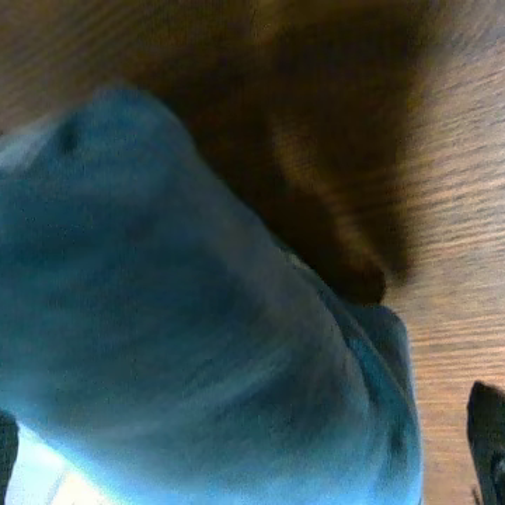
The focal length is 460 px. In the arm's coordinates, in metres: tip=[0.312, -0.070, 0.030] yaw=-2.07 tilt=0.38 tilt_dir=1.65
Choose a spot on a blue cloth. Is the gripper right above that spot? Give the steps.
Blue cloth: at (94, 293)
Spot straight below the gripper: (276, 280)
Error right in the picture ≈ -0.016 m
Error up in the picture ≈ 0.040 m (measured in the arm's xy plane; from this camera angle, the point appears below the landing spot)
Picture right, in the arm's axes = (cos(yaw), sin(yaw)) = (cos(-2.07), sin(-2.07)) = (-0.479, -0.878)
Picture up, in the arm's axes = (-sin(yaw), cos(yaw)) = (0.878, -0.479)
Move = error right × picture right + error up × picture up = -0.016 × (-0.479, -0.878) + 0.040 × (0.878, -0.479) = (0.043, -0.005) m
New position = tip + move = (0.312, -0.070) + (0.043, -0.005) = (0.355, -0.075) m
Distance to move = √(0.043² + (-0.005)²) = 0.043 m
Lined up (within 0.02 m)? 0.043 ≥ 0.02, so no
